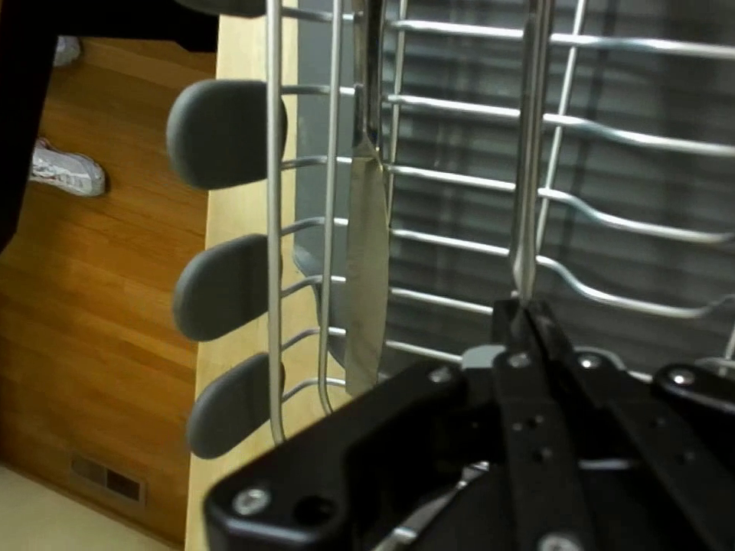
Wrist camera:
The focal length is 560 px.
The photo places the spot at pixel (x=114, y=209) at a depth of 1641 mm.
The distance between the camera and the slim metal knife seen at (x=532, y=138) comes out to 155 mm.
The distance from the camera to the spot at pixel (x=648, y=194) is 244 mm.
